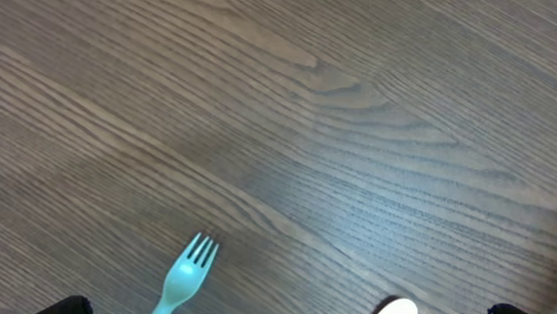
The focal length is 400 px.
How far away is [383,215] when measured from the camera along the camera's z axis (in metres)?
0.312

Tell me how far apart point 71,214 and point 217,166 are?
0.117 meters

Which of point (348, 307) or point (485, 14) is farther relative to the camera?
point (485, 14)

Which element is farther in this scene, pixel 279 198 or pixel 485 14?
pixel 485 14

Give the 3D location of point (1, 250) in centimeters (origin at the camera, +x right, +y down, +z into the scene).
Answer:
(-20.8, 7.0, 30.2)

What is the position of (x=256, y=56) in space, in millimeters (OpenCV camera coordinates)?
(-18, -81, 329)

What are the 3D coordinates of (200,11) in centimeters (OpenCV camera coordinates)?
(-6.3, -11.7, 33.3)

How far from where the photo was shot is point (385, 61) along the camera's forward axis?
1.085ft

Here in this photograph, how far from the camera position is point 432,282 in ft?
1.004

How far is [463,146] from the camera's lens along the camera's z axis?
32.2 cm

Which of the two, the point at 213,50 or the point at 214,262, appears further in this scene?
the point at 213,50

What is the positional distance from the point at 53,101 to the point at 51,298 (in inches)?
5.90

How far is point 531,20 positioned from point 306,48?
0.196 meters

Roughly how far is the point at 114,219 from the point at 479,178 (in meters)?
0.290

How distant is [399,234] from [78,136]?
26.2 cm

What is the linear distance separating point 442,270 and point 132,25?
0.314 m

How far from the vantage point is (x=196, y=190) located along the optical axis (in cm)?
31.2

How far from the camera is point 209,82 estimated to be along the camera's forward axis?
324 mm

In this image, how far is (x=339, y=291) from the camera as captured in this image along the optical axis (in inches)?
11.95

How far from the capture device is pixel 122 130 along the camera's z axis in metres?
0.317

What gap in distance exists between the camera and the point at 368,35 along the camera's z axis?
33.4 centimetres
